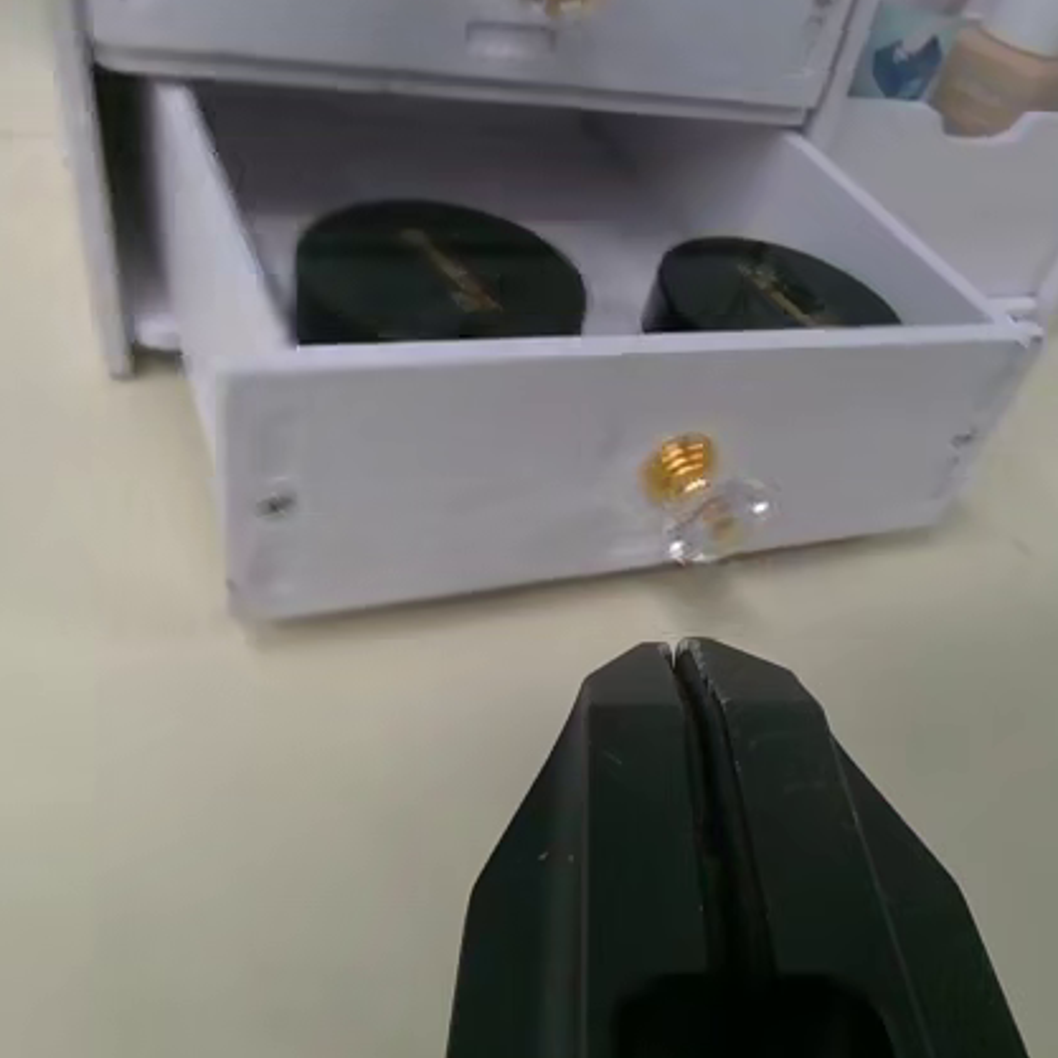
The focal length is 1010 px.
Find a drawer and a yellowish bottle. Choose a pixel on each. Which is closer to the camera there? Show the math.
Drawer: at (729, 52), depth ≈ 21.9 cm
Yellowish bottle: at (1018, 64), depth ≈ 29.8 cm
Comparison: 21.9 < 29.8
Closer to the camera: drawer
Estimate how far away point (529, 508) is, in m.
0.175
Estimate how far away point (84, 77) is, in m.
0.180
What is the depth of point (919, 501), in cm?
22.4
